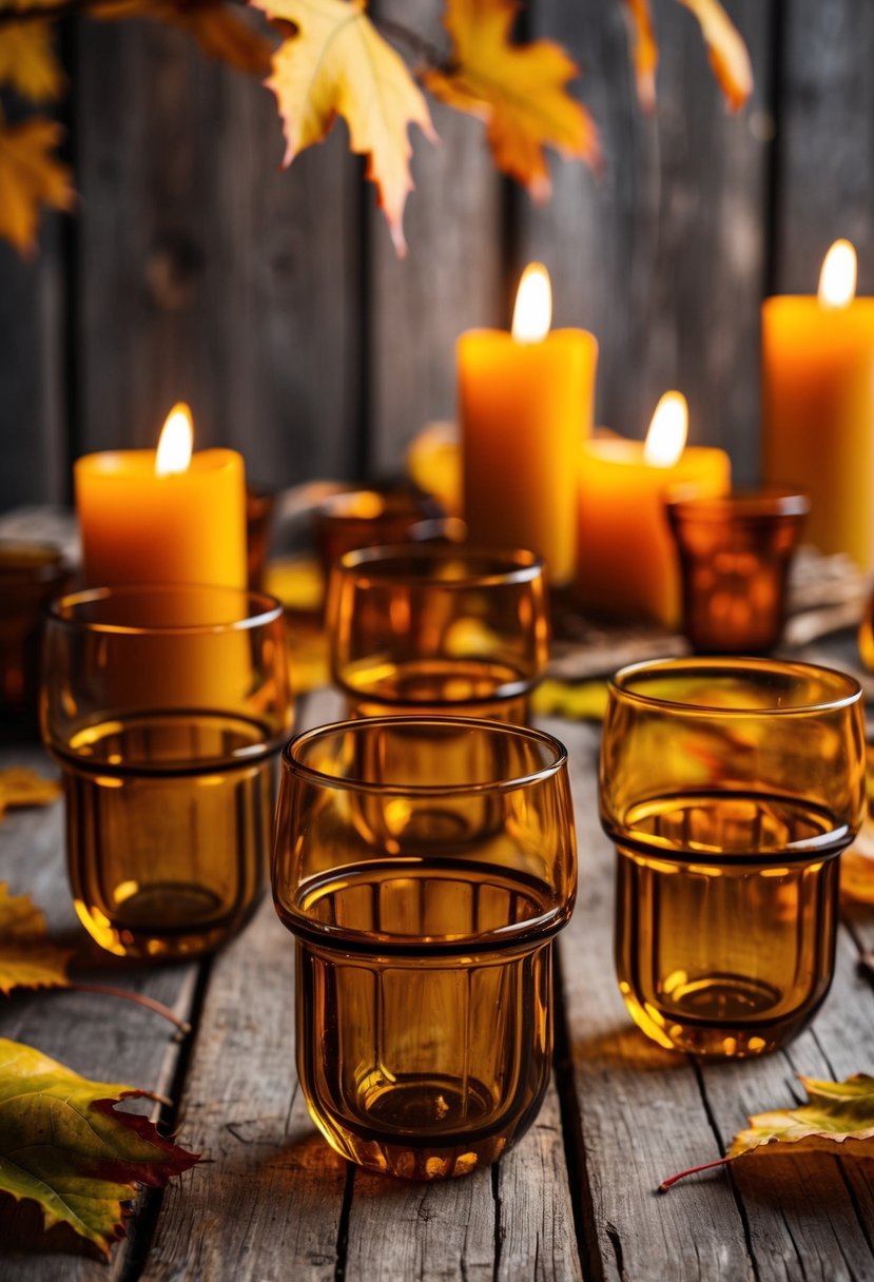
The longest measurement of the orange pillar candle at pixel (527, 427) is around 4.9 inches.
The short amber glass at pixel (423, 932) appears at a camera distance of 24.5 inches.
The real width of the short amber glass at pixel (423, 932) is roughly 2.7 inches.
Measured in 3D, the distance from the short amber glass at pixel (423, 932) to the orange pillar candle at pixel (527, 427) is 14.0 inches.
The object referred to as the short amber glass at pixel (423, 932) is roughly 4.7 inches long.
